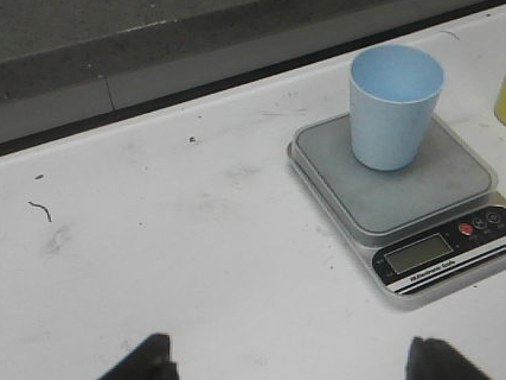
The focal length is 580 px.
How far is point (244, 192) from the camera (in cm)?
53.8
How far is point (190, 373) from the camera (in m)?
0.422
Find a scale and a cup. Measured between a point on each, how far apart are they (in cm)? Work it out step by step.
Scale: at (429, 225), depth ≈ 48.2 cm
Cup: at (397, 80), depth ≈ 49.3 cm
Difference in the image plane ≈ 12.5 cm
Depth difference = 49.3 - 48.2 = 1.1 cm
Total distance = √(difference in the image plane² + depth difference²) = √(12.5² + 1.1²) = 12.5 cm
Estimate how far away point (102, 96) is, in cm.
57.5
